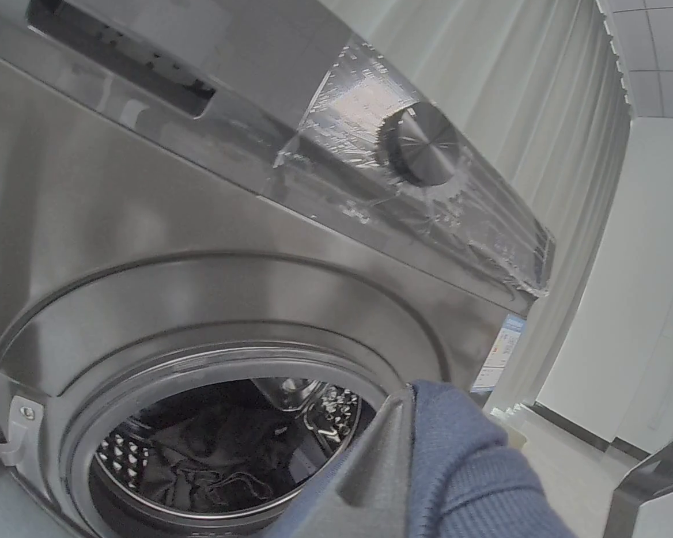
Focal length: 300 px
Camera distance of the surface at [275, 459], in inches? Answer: 18.0
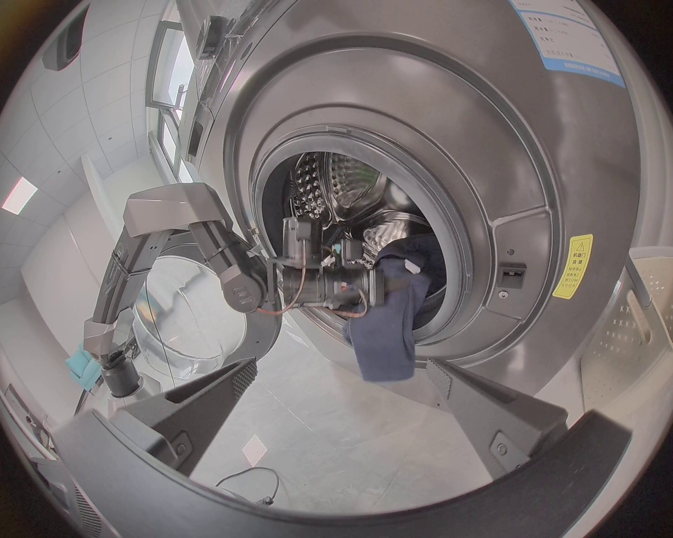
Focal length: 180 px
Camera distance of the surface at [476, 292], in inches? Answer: 5.4
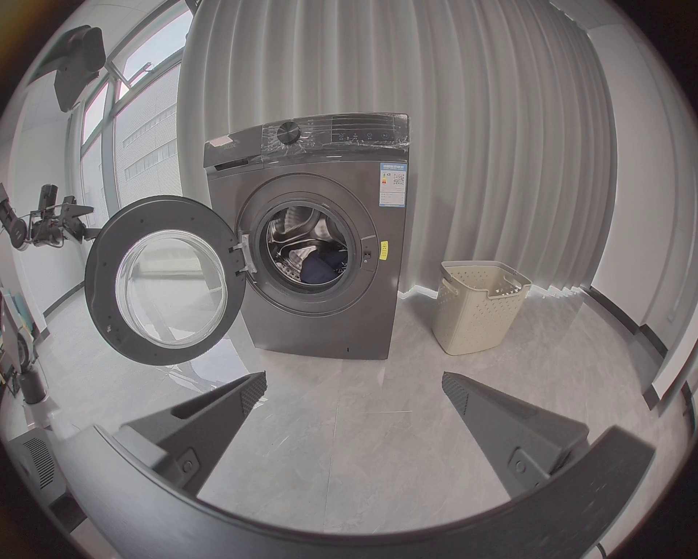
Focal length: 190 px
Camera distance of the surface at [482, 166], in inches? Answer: 31.9
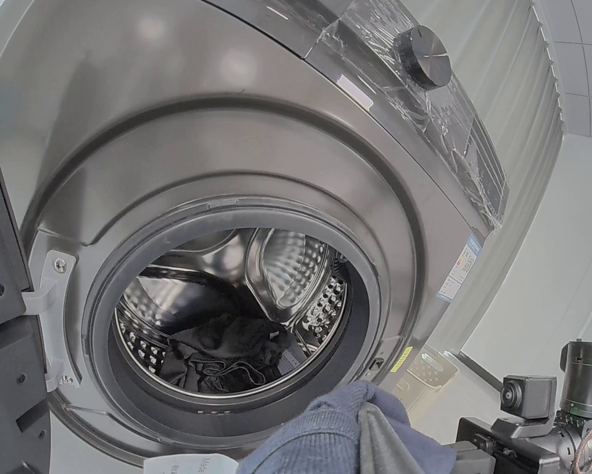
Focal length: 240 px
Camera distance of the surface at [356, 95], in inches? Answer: 6.5
